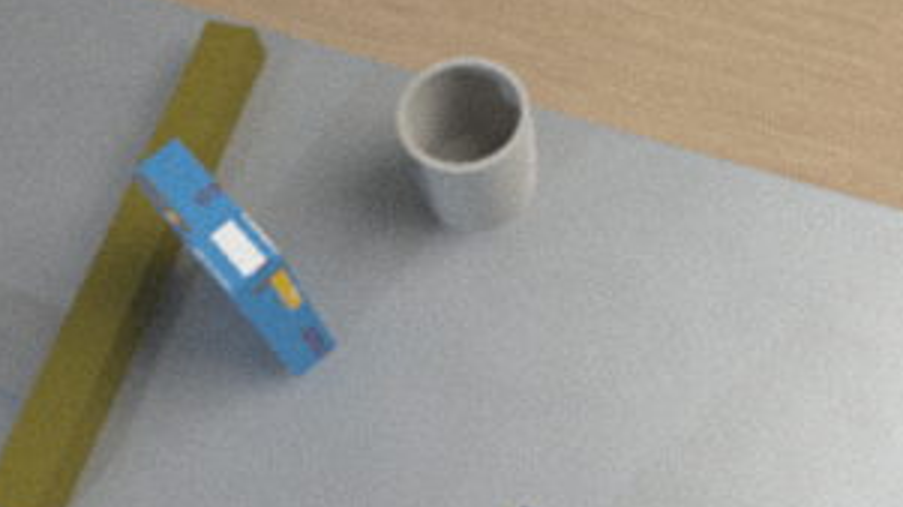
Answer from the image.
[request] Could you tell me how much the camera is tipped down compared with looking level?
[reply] 64°
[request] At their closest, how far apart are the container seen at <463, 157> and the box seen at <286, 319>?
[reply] 0.078 m
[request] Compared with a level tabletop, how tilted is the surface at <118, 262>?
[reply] 0°
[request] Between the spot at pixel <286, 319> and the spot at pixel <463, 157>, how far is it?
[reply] 0.137 m
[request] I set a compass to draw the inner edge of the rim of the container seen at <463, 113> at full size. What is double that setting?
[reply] 0.055 m
